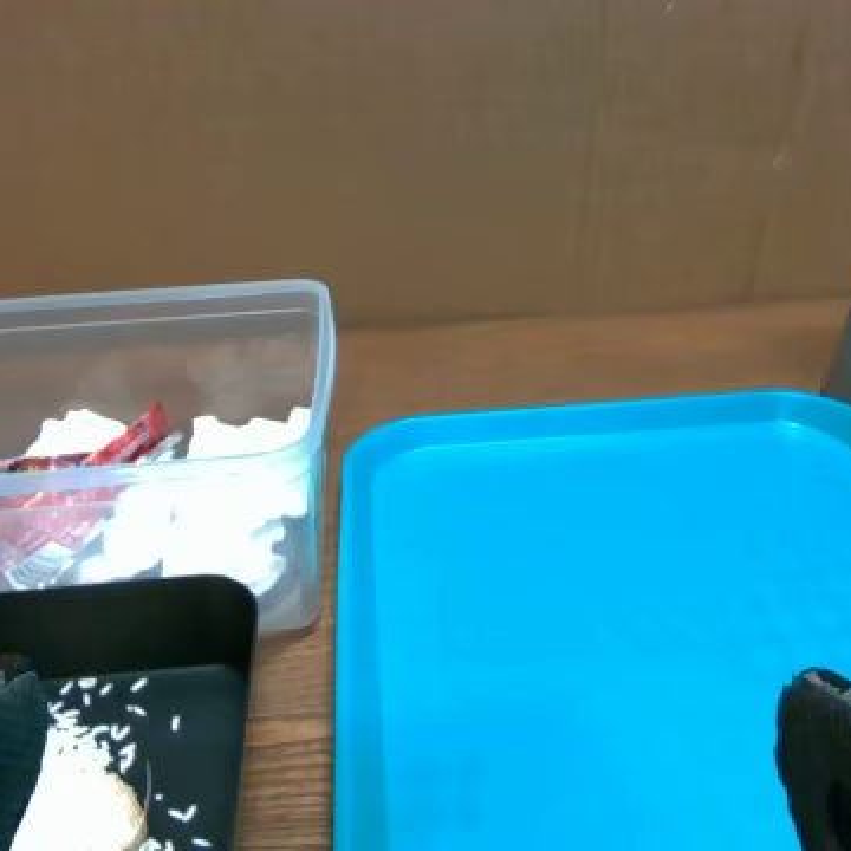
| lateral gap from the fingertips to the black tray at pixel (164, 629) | 10 centimeters left. |
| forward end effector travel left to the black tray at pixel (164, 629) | 17 centimeters. |
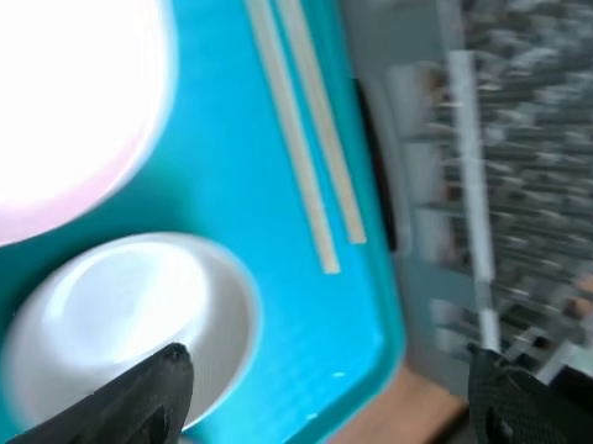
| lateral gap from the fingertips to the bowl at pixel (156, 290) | 11 centimeters left. |
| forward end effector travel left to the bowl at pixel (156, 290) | 13 centimeters. |
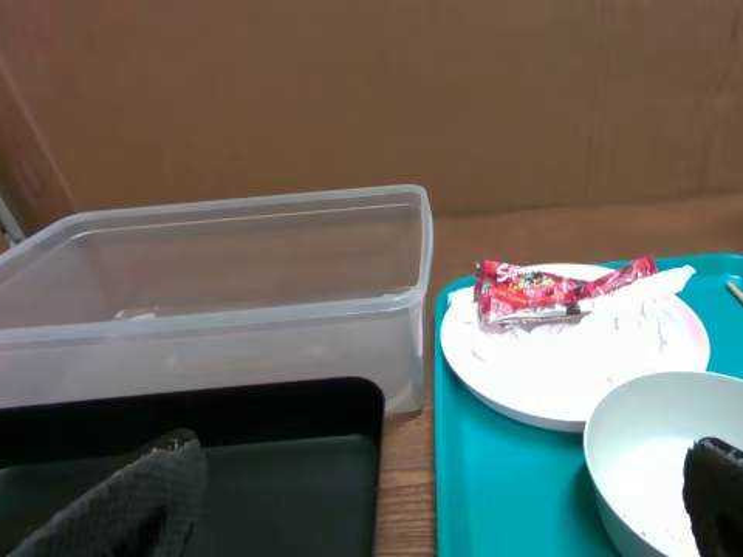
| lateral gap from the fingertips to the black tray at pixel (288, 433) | 10 centimeters left. |
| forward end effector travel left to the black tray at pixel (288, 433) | 17 centimeters. |
